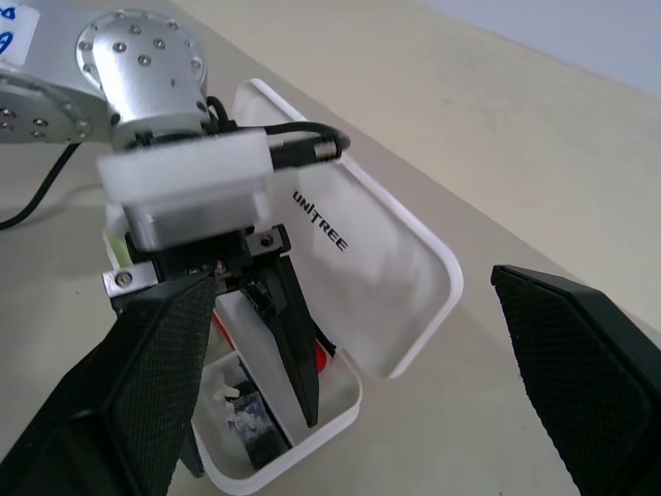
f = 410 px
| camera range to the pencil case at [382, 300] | 7.9 in. |
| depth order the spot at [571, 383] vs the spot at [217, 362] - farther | The spot at [217, 362]. |
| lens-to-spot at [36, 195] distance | 11.5 in. |
